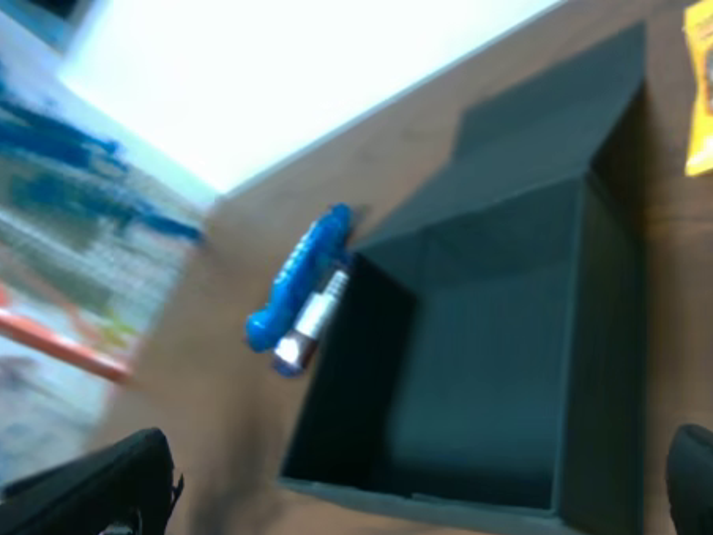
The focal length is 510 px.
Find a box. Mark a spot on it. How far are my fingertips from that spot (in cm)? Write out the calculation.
Where the fingertips would meet: pixel (410, 469), depth ≈ 9.5 cm
Box: pixel (470, 426), depth ≈ 34.0 cm
Forward = object depth - fingertip depth = 34.0 - 9.5 = 24.5 cm
Right of the fingertips ≈ 4.0 cm
Down from the fingertips ≈ 6.2 cm
Distance = sqrt(forward^2 + right^2 + down^2) = sqrt(24.5^2 + 4.0^2 + 6.2^2) = 25.6 cm
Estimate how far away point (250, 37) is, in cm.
75.7
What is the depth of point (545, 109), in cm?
46.1
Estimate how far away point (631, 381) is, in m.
0.269
